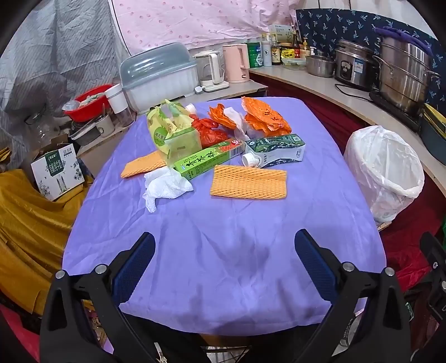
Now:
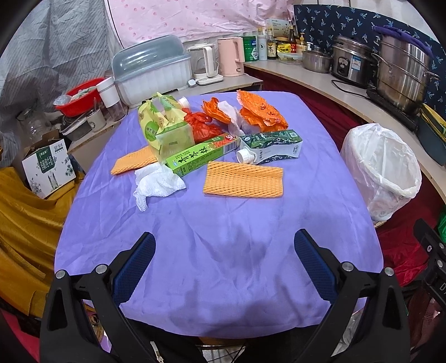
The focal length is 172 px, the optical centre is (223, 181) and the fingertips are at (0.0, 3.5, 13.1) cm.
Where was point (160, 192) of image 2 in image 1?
[169, 194]
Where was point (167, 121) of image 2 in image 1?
[175, 127]
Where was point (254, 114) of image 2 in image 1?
[258, 120]
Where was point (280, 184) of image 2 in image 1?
[283, 186]
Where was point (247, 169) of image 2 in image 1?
[252, 172]
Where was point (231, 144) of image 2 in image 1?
[237, 148]
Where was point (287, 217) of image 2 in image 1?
[290, 219]
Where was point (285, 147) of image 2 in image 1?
[288, 151]
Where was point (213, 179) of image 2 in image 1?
[220, 182]
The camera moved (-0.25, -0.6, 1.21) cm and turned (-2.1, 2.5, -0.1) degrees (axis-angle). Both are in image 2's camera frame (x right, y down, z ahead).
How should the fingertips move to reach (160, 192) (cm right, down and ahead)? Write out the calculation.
In image 1: (169, 194)
Lens distortion: small
Corrected for the turn = (169, 194) rotated by (2.1, -2.5, 0.1) degrees = (161, 188)
Parallax in y = 188 − 192 = -4 px, too small to triangulate
Depth by eye ≈ 28.9 cm
Right of the camera ≈ -11.1 cm
Down from the camera ≈ 2.0 cm
Offset = (right, down, depth) − fingertips = (-11.1, 2.0, 28.9) − (0.0, 3.5, 13.1) = (-11.1, -1.5, 15.8) cm
Would closing now pinch that exact spot? no
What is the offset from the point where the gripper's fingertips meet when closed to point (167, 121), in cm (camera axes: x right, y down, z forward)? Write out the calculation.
In image 1: (175, 127)
Lens distortion: small
Corrected for the turn = (175, 127) rotated by (2.1, -2.5, 0.1) degrees = (166, 119)
Parallax in y = 119 − 121 = -2 px, too small to triangulate
Depth by eye ≈ 28.9 cm
Right of the camera ≈ -10.4 cm
Down from the camera ≈ -10.9 cm
Offset = (right, down, depth) − fingertips = (-10.4, -10.9, 28.9) − (0.0, 3.5, 13.1) = (-10.4, -14.4, 15.8) cm
Would closing now pinch that exact spot? no
